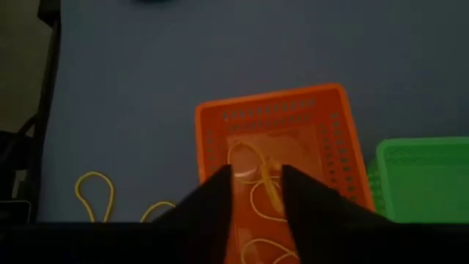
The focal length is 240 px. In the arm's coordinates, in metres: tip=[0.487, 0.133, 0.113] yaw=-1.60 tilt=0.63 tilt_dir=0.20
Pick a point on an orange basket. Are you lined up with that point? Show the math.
Orange basket: pixel (289, 127)
Going straight down, the gripper lands at: (268, 185)
Error right in the picture ≈ 0.020 m
Error up in the picture ≈ 0.053 m
Picture right, in the arm's axes = (cos(yaw), sin(yaw)) = (cos(-1.60), sin(-1.60)) = (-0.029, -1.000)
Picture up, in the arm's axes = (-sin(yaw), cos(yaw)) = (1.000, -0.029)
Move = error right × picture right + error up × picture up = 0.020 × (-0.029, -1.000) + 0.053 × (1.000, -0.029) = (0.052, -0.022) m
New position = tip + move = (0.487, 0.133) + (0.052, -0.022) = (0.539, 0.111) m
Length of the move = √(0.052² + (-0.022)²) = 0.056 m
Lined up (within 0.02 m)? 0.056 ≥ 0.02, so no
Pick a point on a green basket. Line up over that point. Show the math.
Green basket: pixel (419, 168)
Going straight down, the gripper lands at: (268, 185)
Error right in the picture ≈ 0.128 m
Error up in the picture ≈ 0.014 m
Picture right, in the arm's axes = (cos(yaw), sin(yaw)) = (cos(-1.60), sin(-1.60)) = (-0.029, -1.000)
Picture up, in the arm's axes = (-sin(yaw), cos(yaw)) = (1.000, -0.029)
Move = error right × picture right + error up × picture up = 0.128 × (-0.029, -1.000) + 0.014 × (1.000, -0.029) = (0.010, -0.128) m
New position = tip + move = (0.487, 0.133) + (0.010, -0.128) = (0.497, 0.005) m
Length of the move = √(0.010² + (-0.128)²) = 0.128 m
Lined up before the move (within 0.02 m)? 0.128 ≥ 0.02, so no
